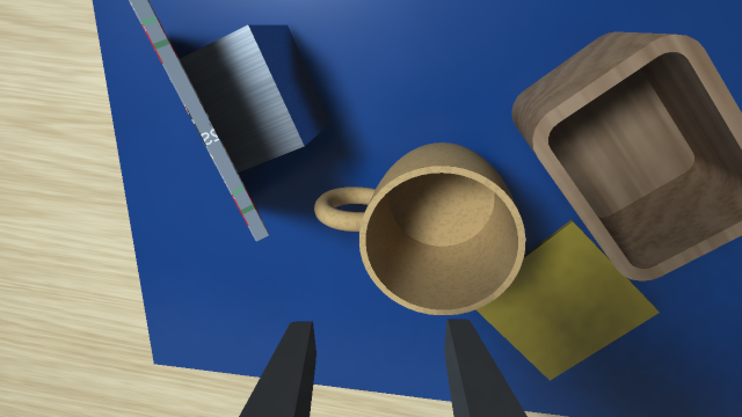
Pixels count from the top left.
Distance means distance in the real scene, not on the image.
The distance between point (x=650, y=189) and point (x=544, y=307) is 94 mm.
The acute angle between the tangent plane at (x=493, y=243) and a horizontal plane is 85 deg.
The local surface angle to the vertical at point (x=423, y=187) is 90 deg.
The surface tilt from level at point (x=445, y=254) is 81 deg.
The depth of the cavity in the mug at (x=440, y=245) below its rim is 64 mm.
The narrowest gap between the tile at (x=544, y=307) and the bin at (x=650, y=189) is 4 mm.
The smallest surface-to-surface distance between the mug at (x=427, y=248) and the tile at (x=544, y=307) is 27 mm.
